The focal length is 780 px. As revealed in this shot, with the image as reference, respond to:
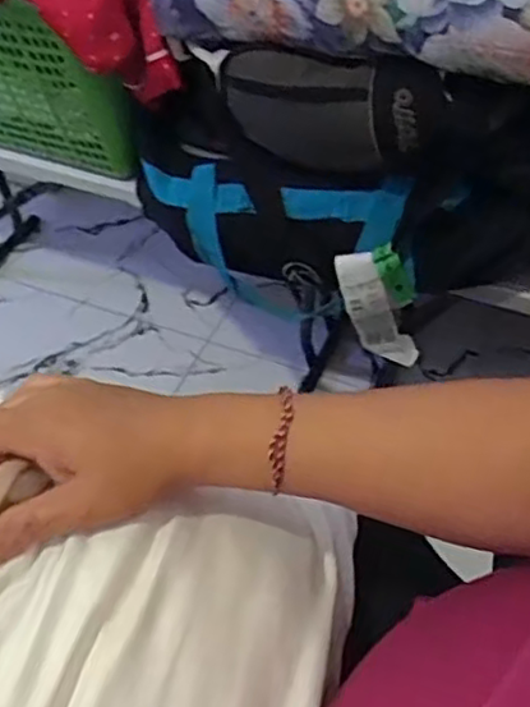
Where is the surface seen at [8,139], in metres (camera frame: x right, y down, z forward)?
(-0.401, -0.336, 1.229)

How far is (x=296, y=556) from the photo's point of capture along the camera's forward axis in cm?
47.5

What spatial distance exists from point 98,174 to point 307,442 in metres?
0.907

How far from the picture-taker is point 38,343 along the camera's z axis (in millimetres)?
1539

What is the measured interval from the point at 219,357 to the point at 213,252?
424mm

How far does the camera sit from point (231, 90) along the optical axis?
0.908 meters

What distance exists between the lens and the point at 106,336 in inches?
60.49

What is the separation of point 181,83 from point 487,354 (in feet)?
2.507

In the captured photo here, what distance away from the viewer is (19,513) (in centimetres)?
39.9

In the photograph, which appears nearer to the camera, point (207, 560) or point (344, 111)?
point (207, 560)

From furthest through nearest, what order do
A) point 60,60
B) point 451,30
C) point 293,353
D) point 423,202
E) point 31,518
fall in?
1. point 293,353
2. point 60,60
3. point 423,202
4. point 451,30
5. point 31,518

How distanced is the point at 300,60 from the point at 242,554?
60.0 centimetres

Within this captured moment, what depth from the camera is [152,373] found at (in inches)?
57.57

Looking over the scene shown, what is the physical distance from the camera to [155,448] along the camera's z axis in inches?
16.41

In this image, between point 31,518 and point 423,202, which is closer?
point 31,518

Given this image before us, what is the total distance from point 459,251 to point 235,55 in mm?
371

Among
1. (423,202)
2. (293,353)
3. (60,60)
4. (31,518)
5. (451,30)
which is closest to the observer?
(31,518)

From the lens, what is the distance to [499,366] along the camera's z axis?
1441 mm

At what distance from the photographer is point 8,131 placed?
121.3cm

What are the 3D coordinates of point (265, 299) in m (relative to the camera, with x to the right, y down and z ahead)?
(0.001, -0.077, 1.100)

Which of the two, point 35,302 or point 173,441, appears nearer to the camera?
point 173,441

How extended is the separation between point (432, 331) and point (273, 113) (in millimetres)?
620

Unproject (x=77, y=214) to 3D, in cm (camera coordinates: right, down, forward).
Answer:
(-41.4, -31.1, 174.6)
